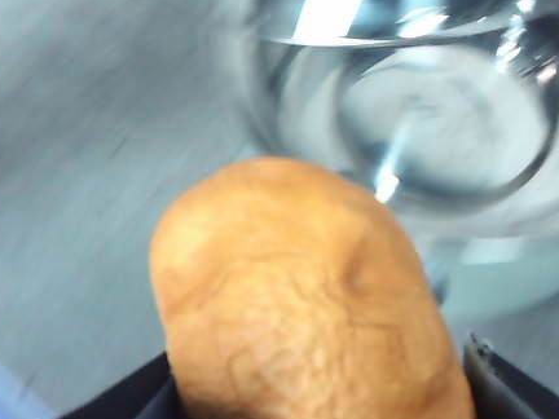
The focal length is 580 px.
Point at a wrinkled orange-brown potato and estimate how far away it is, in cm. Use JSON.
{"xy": [321, 384], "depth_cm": 8.7}
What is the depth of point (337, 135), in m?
0.355
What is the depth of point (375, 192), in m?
0.346
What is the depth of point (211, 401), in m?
0.094
